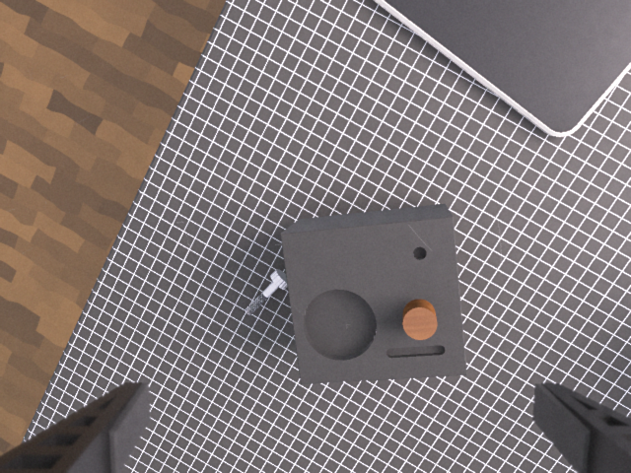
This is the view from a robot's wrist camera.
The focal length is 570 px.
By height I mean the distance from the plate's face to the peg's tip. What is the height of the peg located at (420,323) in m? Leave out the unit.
0.015
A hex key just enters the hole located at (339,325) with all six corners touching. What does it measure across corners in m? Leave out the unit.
0.037
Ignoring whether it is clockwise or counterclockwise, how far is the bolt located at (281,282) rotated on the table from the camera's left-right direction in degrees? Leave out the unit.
46
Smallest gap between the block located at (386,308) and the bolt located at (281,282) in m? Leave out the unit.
0.009
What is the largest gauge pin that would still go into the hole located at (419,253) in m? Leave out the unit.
0.006
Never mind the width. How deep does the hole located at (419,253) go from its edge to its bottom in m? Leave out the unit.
0.004
